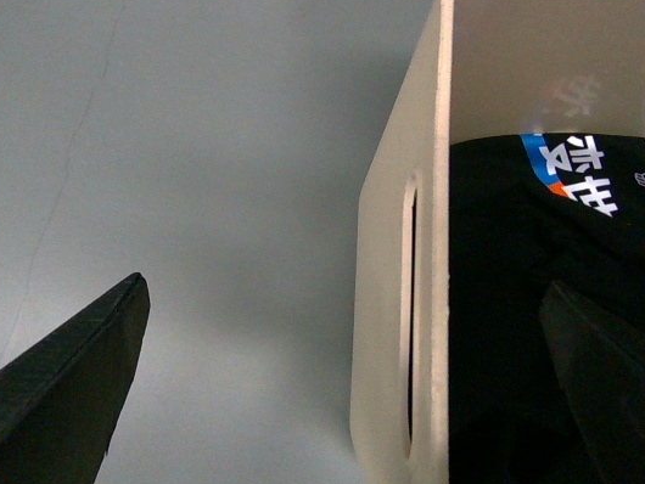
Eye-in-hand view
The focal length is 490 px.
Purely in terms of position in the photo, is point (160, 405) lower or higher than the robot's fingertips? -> Lower
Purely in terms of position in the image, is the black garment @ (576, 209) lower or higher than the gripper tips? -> Higher
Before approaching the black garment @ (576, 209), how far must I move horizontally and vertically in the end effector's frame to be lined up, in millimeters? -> Right 155mm; down 78mm
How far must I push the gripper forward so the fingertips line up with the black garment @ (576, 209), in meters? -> 0.165m
